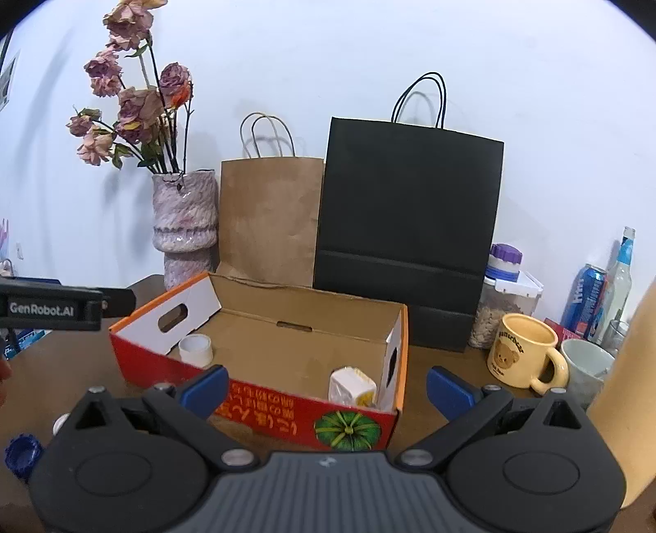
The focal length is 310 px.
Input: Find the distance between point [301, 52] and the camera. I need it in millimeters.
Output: 437 millimetres
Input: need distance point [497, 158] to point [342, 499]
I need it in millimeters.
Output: 443 millimetres
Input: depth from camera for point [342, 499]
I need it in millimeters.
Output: 44 millimetres
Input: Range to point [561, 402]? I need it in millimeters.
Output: 70 millimetres
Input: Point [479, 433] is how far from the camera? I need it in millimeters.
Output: 66 millimetres
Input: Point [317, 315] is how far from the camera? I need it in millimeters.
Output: 475 millimetres
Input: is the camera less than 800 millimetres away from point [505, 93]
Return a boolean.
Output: True
